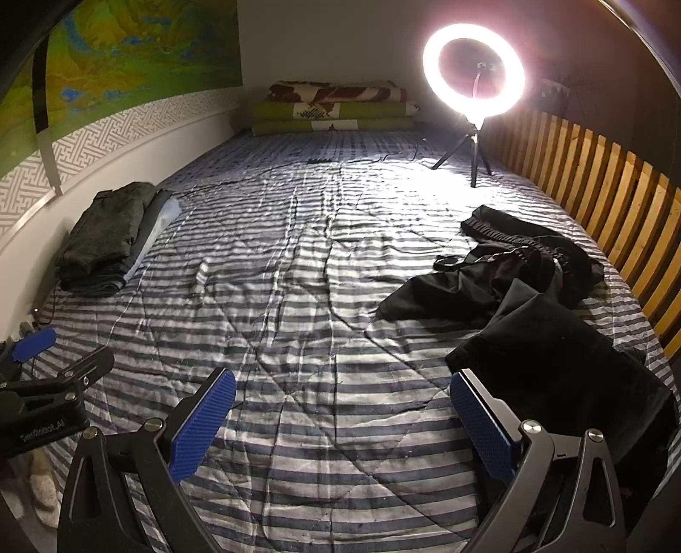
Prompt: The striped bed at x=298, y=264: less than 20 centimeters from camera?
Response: no

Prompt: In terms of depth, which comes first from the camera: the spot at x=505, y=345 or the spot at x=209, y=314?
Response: the spot at x=505, y=345

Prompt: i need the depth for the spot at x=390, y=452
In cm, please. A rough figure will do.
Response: about 19 centimeters

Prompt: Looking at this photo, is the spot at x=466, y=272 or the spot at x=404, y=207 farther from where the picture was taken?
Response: the spot at x=404, y=207

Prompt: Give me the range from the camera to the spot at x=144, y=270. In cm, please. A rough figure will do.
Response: about 39 centimeters

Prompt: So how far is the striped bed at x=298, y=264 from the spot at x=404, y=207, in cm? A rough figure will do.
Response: about 24 centimeters

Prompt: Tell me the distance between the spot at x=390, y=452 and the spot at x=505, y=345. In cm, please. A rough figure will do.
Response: about 14 centimeters

